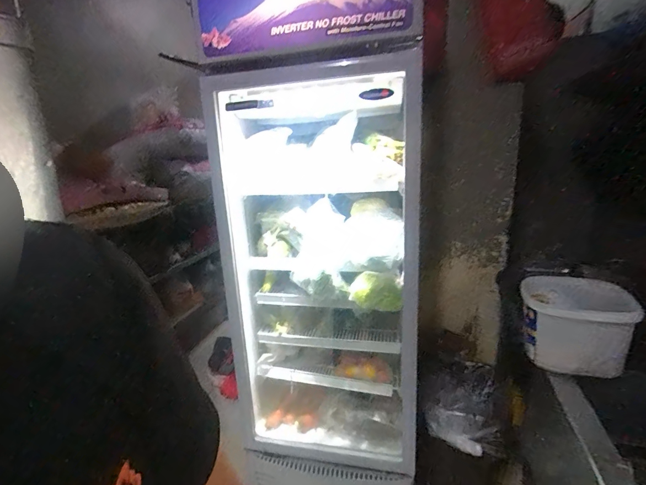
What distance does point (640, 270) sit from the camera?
0.897 m

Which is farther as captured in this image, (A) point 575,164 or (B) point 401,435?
(B) point 401,435

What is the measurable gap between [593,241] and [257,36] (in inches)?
36.70

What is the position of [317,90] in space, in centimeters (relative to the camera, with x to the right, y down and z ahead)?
(-1.8, -42.0, 101.4)

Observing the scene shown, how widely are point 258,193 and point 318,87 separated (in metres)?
0.358

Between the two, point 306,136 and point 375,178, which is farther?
point 306,136

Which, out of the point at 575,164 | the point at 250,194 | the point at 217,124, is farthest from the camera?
the point at 250,194

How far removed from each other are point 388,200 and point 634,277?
0.592 meters

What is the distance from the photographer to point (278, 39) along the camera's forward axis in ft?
2.801

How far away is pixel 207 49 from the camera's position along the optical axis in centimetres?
91.6

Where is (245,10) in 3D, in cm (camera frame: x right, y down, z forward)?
(-19.2, -56.8, 88.2)

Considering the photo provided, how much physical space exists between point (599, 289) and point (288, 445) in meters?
0.991

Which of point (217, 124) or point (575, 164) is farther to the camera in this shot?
point (217, 124)

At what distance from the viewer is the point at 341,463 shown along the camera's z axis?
1.164 metres

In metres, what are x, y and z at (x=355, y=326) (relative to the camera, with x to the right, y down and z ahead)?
(0.100, 0.268, 1.172)

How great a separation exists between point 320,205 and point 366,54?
0.402 metres

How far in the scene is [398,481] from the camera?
1128mm

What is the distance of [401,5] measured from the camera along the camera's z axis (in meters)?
0.757

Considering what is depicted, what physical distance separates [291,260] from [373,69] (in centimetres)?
57.5

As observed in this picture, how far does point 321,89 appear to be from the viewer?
1.005m

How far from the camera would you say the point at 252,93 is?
40.63 inches

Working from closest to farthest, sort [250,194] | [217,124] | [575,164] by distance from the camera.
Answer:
[575,164], [217,124], [250,194]

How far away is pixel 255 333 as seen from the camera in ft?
3.994
